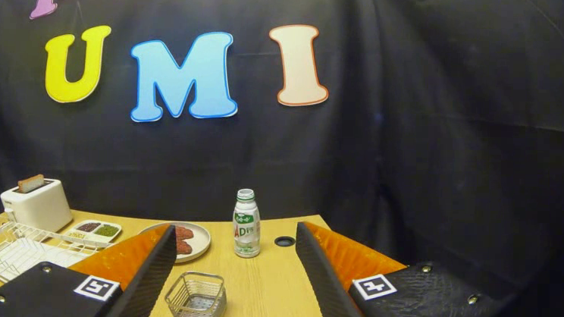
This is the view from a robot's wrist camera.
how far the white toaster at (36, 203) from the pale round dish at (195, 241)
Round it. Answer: 47 centimetres.
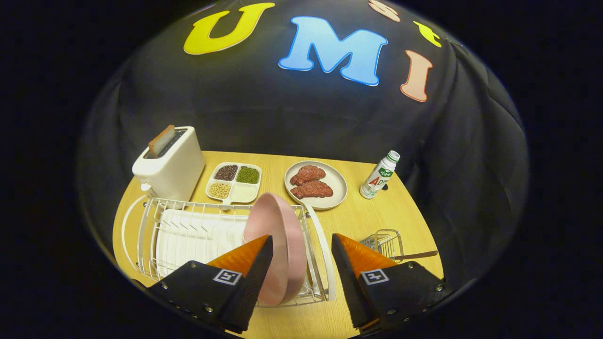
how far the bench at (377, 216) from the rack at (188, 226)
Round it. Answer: 54 centimetres.
